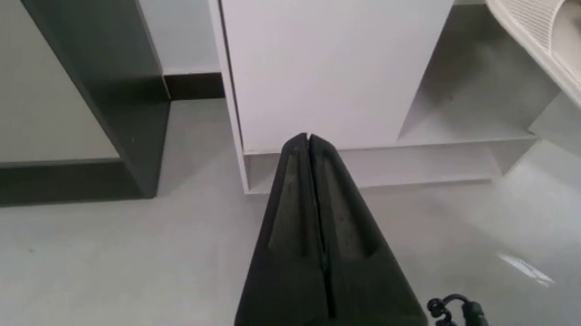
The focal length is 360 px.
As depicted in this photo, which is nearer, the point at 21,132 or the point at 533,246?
the point at 21,132

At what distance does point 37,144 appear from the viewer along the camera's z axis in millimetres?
492

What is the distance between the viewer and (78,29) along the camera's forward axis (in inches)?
16.16

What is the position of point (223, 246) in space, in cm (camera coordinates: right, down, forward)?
(-11.1, 13.8, 59.7)

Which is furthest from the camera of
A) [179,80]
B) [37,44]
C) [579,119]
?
[179,80]

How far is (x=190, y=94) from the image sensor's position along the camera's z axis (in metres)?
0.762

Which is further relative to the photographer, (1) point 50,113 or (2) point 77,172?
(2) point 77,172

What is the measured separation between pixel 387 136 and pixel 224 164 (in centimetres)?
30.2

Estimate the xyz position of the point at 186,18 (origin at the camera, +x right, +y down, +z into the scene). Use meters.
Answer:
(-0.184, -0.255, 0.631)

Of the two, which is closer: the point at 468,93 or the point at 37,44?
the point at 37,44

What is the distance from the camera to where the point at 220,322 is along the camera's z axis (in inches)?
21.06

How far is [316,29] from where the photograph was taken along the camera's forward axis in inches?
15.06

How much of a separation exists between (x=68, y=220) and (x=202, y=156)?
0.830ft

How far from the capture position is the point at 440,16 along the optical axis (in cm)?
38.3

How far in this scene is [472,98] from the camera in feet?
1.998

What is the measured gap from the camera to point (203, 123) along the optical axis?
29.06 inches

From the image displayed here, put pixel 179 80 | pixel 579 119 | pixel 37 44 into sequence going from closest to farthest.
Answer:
1. pixel 37 44
2. pixel 579 119
3. pixel 179 80

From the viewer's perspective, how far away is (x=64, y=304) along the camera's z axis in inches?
21.25

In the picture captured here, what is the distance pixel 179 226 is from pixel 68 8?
14.18 inches

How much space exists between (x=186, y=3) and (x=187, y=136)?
0.793 feet

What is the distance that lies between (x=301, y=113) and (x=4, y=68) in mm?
346

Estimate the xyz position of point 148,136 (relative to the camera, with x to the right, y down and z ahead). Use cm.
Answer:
(-24.8, -4.5, 62.4)

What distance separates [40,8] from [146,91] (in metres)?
0.283
